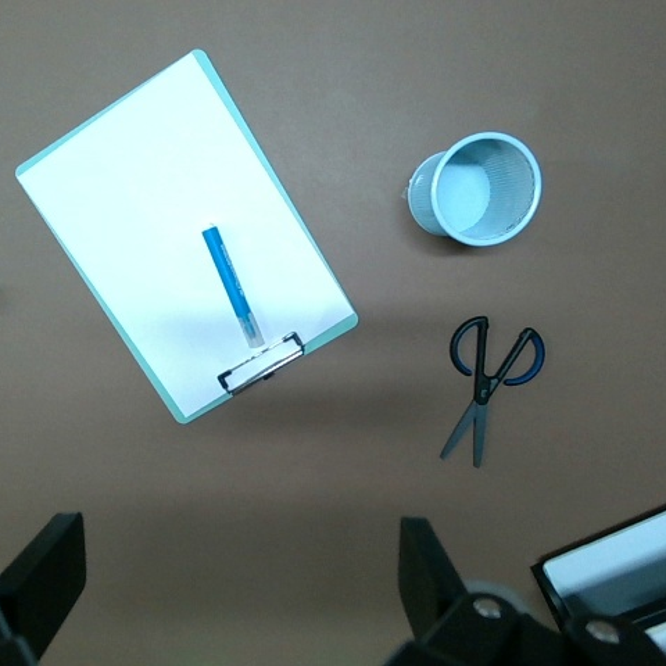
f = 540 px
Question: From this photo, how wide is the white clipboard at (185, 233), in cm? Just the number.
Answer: 22.1

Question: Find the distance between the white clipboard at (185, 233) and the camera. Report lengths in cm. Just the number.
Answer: 53.8

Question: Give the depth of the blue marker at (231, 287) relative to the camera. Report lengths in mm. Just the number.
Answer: 536

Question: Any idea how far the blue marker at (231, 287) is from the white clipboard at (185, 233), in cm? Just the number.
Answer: 7.2

